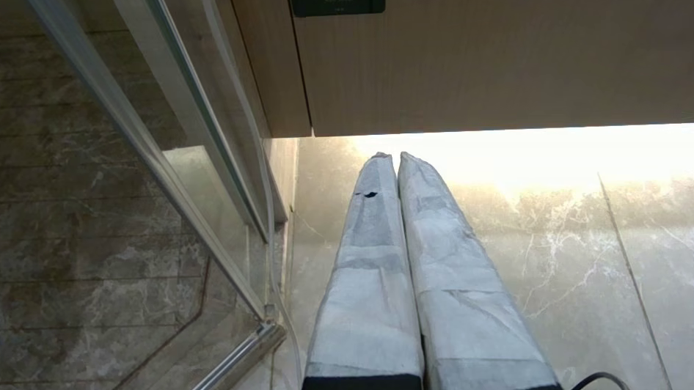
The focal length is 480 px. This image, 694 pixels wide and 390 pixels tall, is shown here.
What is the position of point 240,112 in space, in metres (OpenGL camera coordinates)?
(-0.117, 0.093, -0.526)

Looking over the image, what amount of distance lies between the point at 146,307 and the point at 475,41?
566 mm

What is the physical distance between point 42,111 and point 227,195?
21.57 inches

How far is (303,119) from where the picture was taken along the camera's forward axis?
1.994ft

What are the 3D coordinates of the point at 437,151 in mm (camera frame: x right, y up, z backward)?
(150, 74, -779)

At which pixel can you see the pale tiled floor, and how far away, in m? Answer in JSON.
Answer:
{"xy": [618, 253], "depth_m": 0.694}

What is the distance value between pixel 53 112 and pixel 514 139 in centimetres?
82.2

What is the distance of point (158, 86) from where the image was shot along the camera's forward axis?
36.9cm

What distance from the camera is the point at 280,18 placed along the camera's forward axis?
483 mm

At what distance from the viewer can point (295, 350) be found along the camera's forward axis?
0.67 m

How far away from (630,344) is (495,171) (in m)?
0.31

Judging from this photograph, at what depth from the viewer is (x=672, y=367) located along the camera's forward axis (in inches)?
24.28

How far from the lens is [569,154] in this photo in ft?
2.54

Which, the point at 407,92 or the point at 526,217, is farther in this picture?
the point at 526,217

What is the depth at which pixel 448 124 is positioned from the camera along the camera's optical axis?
2.036 feet

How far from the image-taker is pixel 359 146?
0.83 metres

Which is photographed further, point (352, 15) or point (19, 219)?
point (19, 219)

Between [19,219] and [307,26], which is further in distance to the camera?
[19,219]
